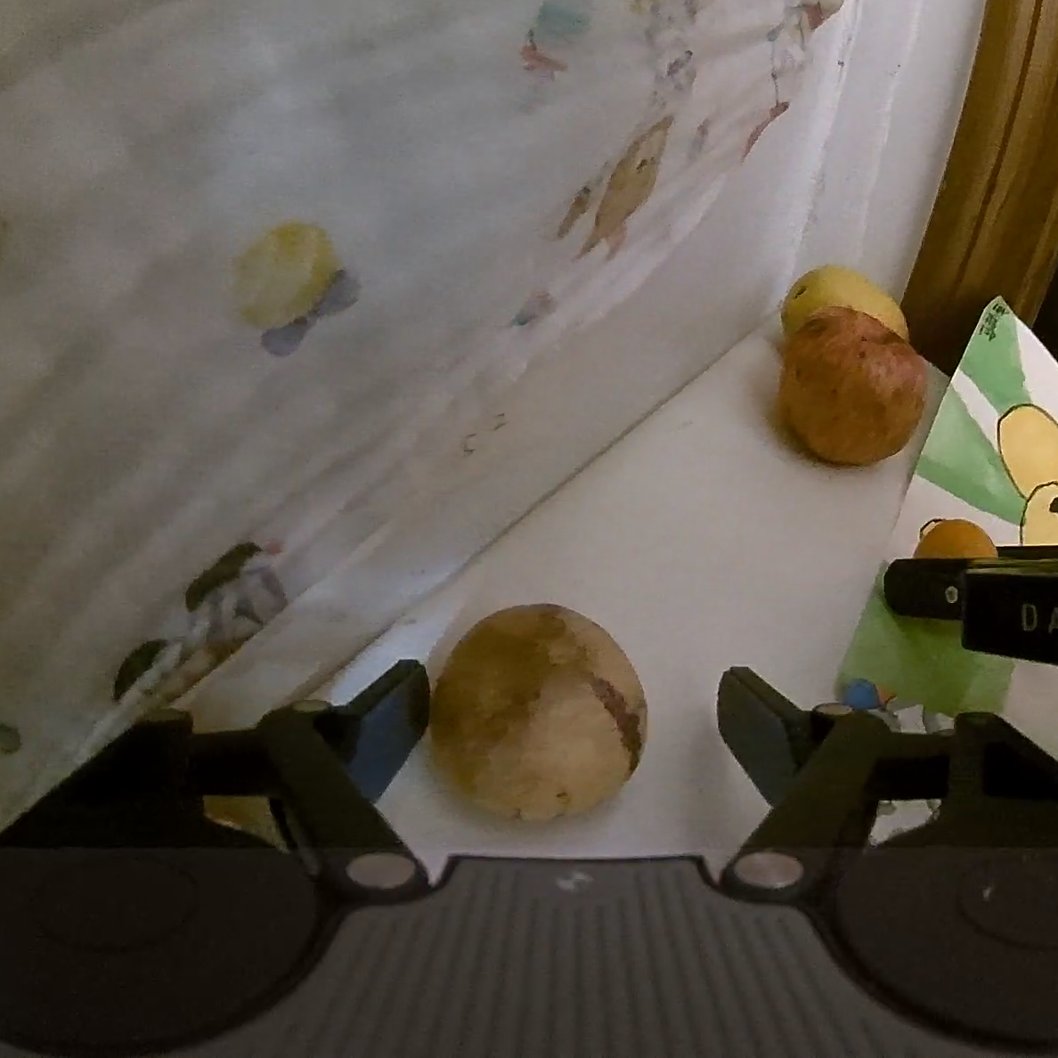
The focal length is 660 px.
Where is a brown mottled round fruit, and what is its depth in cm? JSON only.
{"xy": [539, 712], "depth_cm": 12.4}
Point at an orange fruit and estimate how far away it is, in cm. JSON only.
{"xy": [957, 538], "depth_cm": 21.3}
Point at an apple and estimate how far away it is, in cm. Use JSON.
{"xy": [850, 386], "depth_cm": 23.2}
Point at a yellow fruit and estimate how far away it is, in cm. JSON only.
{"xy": [837, 297], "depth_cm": 27.8}
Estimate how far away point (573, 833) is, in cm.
14.2
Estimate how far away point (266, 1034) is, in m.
0.04
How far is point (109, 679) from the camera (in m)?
0.08
